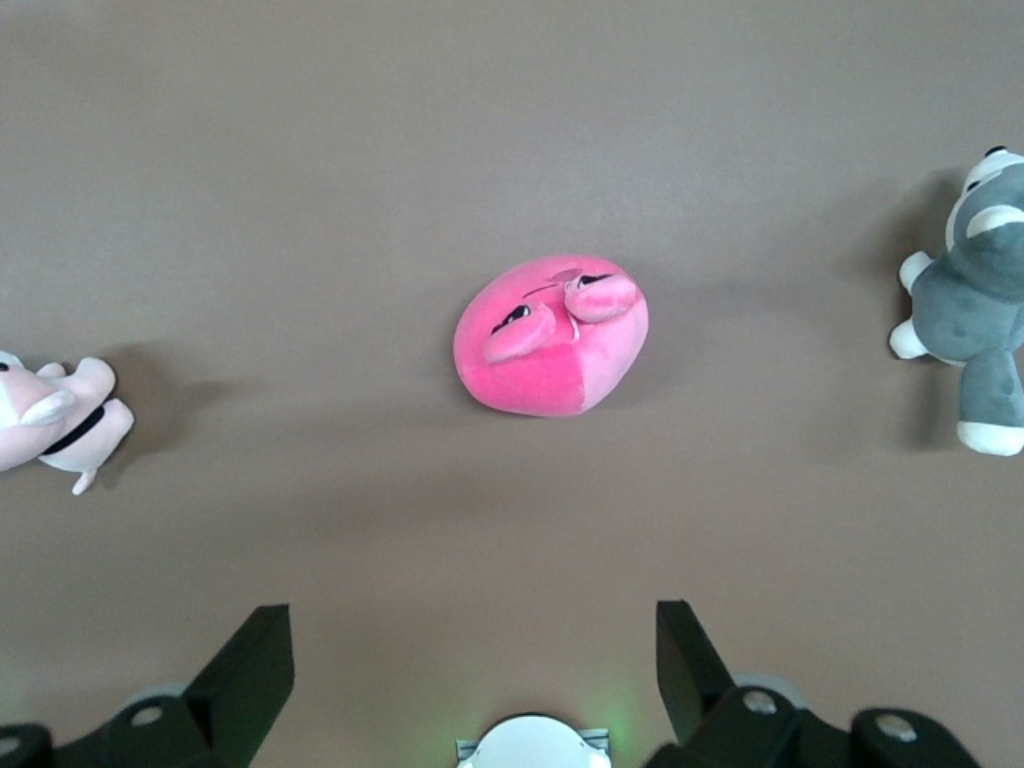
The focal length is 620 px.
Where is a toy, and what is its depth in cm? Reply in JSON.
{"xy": [552, 335], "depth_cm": 51.0}
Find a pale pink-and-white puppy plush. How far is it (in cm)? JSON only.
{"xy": [58, 416], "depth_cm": 56.7}
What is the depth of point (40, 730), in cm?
9.8
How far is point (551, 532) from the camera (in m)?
0.703
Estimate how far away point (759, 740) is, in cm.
9.4
